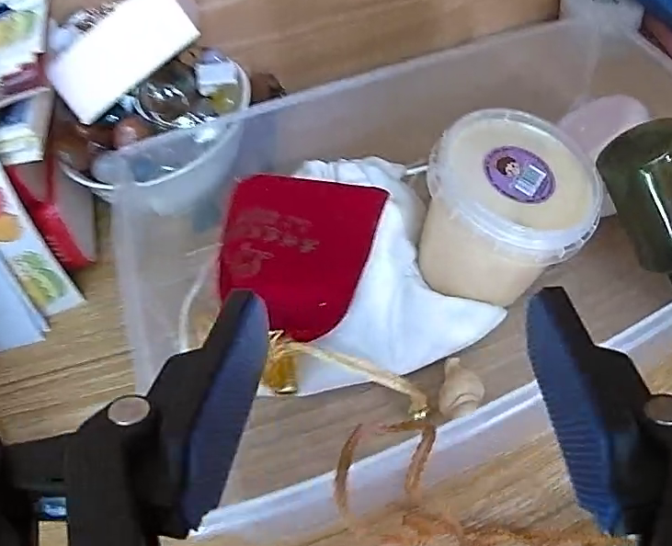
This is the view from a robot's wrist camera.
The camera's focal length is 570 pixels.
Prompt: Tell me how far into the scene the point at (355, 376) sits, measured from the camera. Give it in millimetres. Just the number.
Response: 221

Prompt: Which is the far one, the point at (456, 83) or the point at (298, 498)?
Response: point at (456, 83)

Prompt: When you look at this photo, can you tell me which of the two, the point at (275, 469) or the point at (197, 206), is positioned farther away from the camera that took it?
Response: point at (197, 206)

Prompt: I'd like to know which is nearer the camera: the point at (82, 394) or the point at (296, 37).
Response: point at (82, 394)

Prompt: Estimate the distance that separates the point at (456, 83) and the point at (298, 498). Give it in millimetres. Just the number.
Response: 199

